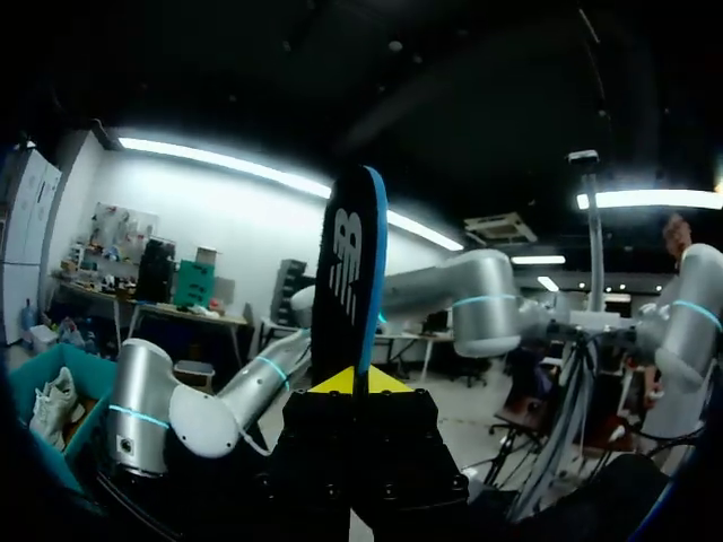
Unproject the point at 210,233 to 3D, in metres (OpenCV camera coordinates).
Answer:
(-1.870, -0.538, 2.478)

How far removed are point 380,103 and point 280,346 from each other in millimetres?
2216

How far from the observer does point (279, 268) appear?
9.723ft

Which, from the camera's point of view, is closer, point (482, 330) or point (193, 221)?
point (482, 330)

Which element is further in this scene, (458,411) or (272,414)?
(458,411)

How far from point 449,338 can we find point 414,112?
144.28 inches

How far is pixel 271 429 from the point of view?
1596 mm

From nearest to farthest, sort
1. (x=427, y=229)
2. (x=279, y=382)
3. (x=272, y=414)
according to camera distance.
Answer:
(x=279, y=382) < (x=272, y=414) < (x=427, y=229)

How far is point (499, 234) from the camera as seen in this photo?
11.236ft

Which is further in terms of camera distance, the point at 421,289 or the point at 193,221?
the point at 193,221

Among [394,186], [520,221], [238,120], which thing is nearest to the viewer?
[238,120]

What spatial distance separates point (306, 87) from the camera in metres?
1.99

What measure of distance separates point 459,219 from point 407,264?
4.075 feet

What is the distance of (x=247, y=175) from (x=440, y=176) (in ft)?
9.07

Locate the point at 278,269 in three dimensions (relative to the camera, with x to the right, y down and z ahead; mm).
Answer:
(-1090, -97, 2963)

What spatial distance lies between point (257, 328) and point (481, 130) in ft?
11.93

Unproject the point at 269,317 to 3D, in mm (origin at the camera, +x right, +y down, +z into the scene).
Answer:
(-1176, 518, 2826)

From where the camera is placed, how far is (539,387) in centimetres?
140.4

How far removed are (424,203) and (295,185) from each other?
213.4 centimetres

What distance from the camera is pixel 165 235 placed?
2144 mm

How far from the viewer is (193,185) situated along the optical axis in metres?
2.31

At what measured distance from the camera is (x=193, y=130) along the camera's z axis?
1.98 meters

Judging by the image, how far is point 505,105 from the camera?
1.60 m
